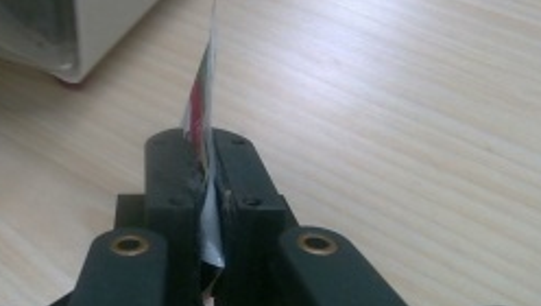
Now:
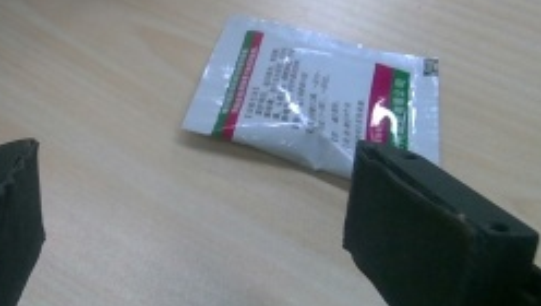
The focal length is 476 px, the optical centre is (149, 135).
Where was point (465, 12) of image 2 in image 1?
[467, 188]
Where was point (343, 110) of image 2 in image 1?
out of view
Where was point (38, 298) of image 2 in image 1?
out of view
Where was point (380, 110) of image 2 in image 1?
out of view
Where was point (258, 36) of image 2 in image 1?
hidden
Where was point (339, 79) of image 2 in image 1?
hidden
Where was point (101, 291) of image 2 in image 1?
out of view
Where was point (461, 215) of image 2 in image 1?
on the gripper
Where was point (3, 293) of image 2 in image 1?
on the gripper
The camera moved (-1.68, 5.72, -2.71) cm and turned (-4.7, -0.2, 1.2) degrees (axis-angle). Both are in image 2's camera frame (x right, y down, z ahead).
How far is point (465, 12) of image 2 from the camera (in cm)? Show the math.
Same point in image 1: (467, 188)
Lens distortion: small
Without the rotation = (467, 188) rotated by (4.7, 0.2, -1.2) degrees = (468, 142)
Disparity in y = 142 − 12 = 130 px
Pixels from centre = 142 − 135 = 7 px
Depth = (focal length × move down − pixels from centre × move ahead) / disparity = (476 × 5.72 − 7 × (-2.71)) / 130 = (2722.72 − (-18.97)) / 130 = 2741.69 / 130 = 21.1 cm
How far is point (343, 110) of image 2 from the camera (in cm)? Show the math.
Same point in image 1: out of view, so can't triangulate
Depth by eye ≈ 16.5 cm
